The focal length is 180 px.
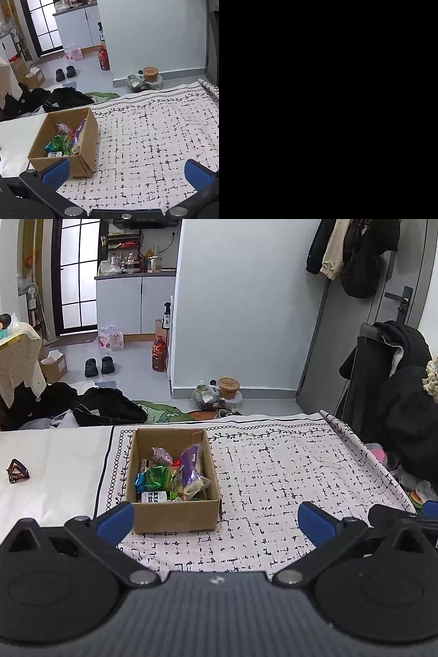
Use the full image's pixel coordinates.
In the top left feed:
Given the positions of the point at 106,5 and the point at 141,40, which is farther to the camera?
the point at 141,40

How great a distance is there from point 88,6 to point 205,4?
65.89 inches

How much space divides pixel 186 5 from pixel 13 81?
4.870 ft

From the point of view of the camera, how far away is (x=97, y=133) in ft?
1.828

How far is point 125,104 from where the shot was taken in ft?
2.174

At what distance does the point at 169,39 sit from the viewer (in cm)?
140.8

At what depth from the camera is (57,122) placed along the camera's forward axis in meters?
0.585

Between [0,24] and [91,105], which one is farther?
[0,24]

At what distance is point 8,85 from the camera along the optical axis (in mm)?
1137

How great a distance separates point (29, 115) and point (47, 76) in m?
1.032

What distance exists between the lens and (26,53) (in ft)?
9.909

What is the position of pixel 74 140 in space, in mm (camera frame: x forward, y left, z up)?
(486, 98, -85)

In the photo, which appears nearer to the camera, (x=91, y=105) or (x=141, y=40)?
(x=91, y=105)

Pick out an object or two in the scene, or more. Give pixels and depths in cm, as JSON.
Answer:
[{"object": "patterned white cloth", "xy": [157, 131], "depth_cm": 51.9}, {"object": "brown cardboard box", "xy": [39, 148], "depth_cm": 48.4}]

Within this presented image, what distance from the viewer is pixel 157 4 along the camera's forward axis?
1.232m

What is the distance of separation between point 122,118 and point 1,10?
3.349 m

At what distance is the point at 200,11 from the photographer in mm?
1216

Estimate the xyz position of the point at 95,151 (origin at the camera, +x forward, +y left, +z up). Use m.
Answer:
(0.495, 0.041, -0.118)
